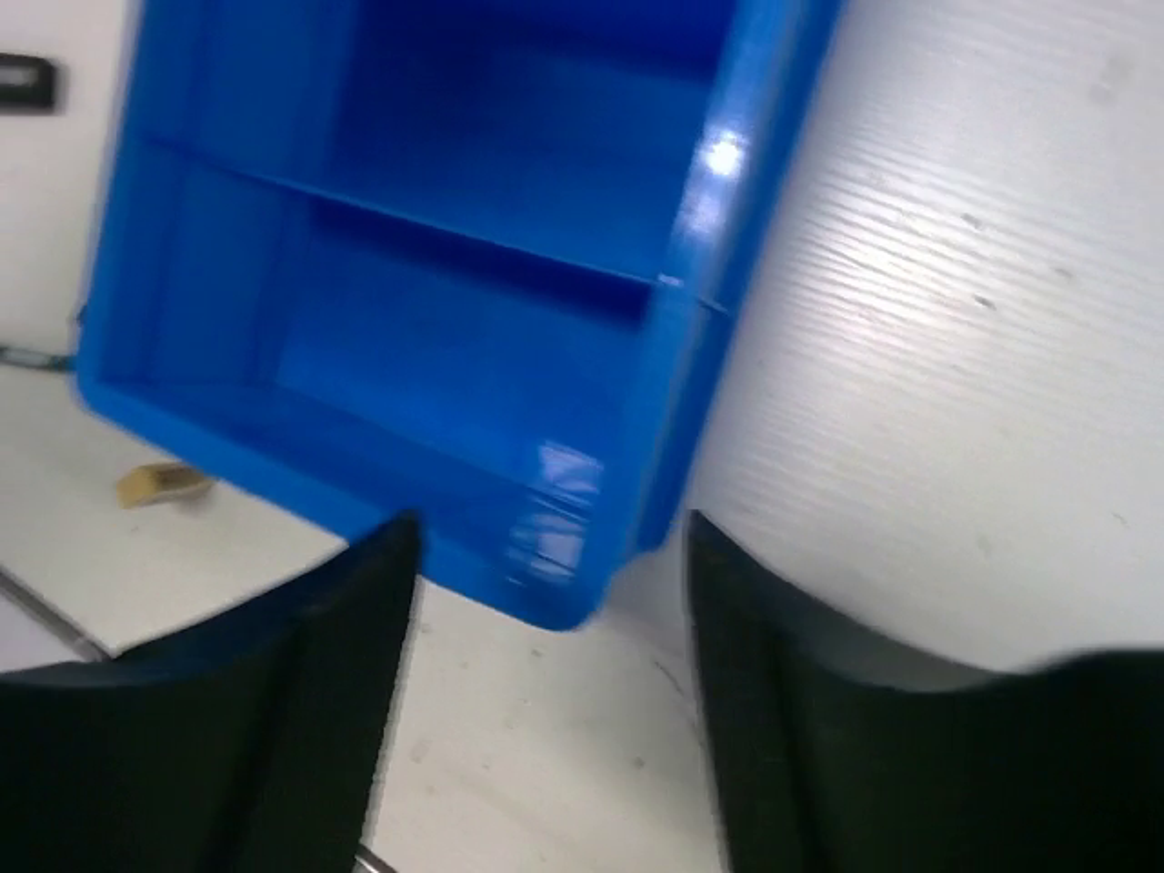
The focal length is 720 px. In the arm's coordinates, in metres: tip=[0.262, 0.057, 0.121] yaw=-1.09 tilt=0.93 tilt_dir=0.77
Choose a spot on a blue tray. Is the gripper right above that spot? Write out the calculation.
Blue tray: at (426, 255)
Where the gripper would land: (595, 514)
Error right in the picture: about -0.098 m
Error up in the picture: about 0.088 m
Picture right, in the arm's axes = (cos(yaw), sin(yaw)) = (cos(-1.09), sin(-1.09)) = (0.462, -0.887)
Picture up, in the arm's axes = (-sin(yaw), cos(yaw)) = (0.887, 0.462)
Move = error right * picture right + error up * picture up = -0.098 * (0.462, -0.887) + 0.088 * (0.887, 0.462) = (0.033, 0.128) m
Target = tip + move = (0.262, 0.057) + (0.033, 0.128) = (0.295, 0.185) m
Distance to move = sqrt(0.033^2 + 0.128^2) = 0.132 m
Lined up (within 0.02 m)? 0.132 >= 0.02, so no
